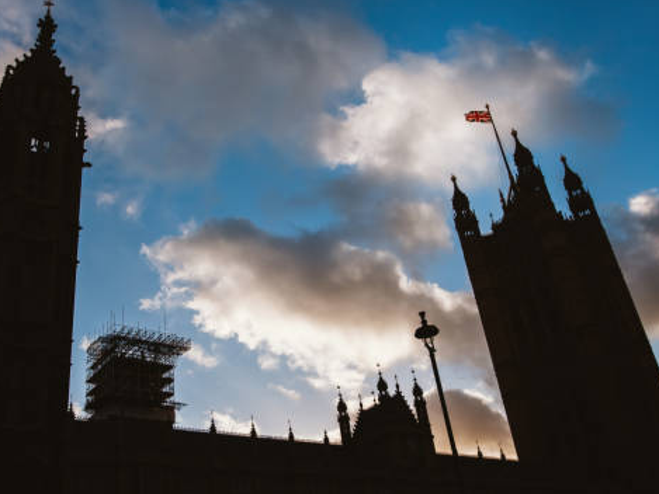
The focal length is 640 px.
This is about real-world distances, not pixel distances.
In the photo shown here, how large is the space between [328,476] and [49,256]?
3240 cm

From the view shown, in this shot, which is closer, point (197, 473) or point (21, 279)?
point (21, 279)

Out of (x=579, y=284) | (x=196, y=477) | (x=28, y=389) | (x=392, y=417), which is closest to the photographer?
(x=28, y=389)

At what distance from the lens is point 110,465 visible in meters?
39.6

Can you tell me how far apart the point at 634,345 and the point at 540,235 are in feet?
53.1

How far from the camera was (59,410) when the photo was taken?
23.8 m

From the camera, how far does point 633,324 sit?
72.6m

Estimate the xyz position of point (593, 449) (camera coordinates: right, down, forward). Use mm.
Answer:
(27428, 21146, 68099)

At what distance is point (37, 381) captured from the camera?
23.7m

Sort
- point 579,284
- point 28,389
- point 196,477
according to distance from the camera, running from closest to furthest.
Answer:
point 28,389, point 196,477, point 579,284

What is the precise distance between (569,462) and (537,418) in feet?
19.7

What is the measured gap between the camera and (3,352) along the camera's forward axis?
931 inches

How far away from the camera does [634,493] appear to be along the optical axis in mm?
64341

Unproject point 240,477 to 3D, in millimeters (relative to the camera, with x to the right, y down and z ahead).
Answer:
(-6359, 16587, 45672)

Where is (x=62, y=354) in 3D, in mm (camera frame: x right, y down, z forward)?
(-10469, 4214, 24715)

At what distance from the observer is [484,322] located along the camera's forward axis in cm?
8075

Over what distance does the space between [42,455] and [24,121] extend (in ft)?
50.5

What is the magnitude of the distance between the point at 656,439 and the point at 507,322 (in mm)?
20169

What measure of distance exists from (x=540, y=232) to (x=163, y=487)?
54596 millimetres

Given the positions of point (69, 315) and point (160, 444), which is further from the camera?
point (160, 444)

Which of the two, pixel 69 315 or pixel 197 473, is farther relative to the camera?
pixel 197 473

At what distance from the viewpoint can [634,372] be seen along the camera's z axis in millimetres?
69488

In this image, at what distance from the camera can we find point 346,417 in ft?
224
